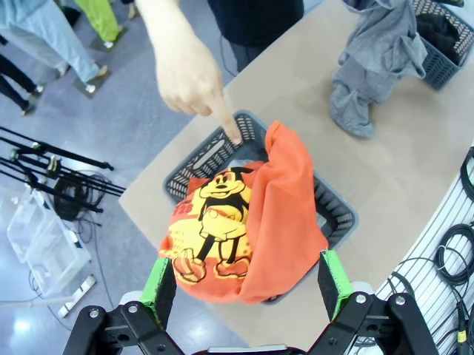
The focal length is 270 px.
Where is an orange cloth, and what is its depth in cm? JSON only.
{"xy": [244, 239], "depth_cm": 41.1}
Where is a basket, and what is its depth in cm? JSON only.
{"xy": [212, 155], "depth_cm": 55.2}
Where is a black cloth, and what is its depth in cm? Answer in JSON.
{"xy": [437, 29], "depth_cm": 44.5}
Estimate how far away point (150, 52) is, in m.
1.885
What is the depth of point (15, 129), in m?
2.071
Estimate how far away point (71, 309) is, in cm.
153.2
